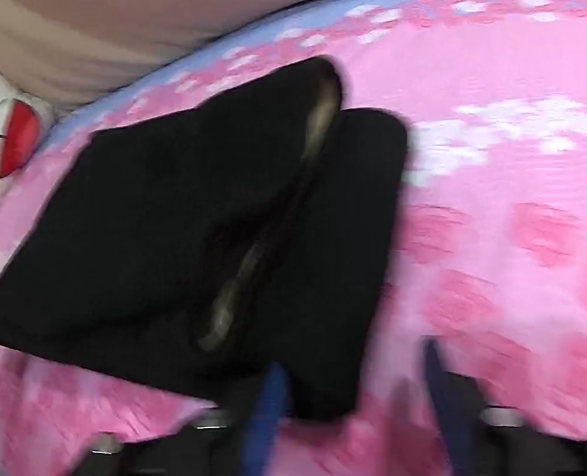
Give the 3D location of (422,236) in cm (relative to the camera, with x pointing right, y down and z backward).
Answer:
(6.5, -0.1, -17.8)

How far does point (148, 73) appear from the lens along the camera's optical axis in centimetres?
64.3

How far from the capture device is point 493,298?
142 mm

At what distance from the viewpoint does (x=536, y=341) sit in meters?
0.12

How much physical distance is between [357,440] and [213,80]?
1.504 ft

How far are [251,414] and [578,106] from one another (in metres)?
0.27

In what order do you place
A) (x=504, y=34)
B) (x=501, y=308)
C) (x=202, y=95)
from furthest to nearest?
(x=202, y=95) → (x=504, y=34) → (x=501, y=308)

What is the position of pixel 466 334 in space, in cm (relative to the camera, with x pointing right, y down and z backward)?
(7.1, 4.0, -13.8)

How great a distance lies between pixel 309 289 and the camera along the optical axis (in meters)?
0.15

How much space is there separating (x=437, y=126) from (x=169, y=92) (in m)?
0.43

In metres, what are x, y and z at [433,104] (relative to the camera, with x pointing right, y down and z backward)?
(0.099, -0.100, -0.244)

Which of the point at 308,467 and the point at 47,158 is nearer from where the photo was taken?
the point at 308,467

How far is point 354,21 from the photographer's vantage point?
16.27 inches

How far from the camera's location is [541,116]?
0.20 metres

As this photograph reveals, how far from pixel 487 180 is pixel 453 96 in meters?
0.10

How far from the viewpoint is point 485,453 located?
61 millimetres

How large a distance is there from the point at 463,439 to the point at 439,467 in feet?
0.20

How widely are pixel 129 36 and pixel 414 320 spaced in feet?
2.18

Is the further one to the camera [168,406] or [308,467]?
[168,406]

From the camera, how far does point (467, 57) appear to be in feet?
0.90

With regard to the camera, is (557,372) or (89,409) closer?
(557,372)

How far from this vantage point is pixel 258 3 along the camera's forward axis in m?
0.49

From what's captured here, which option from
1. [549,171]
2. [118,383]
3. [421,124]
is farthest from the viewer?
[421,124]
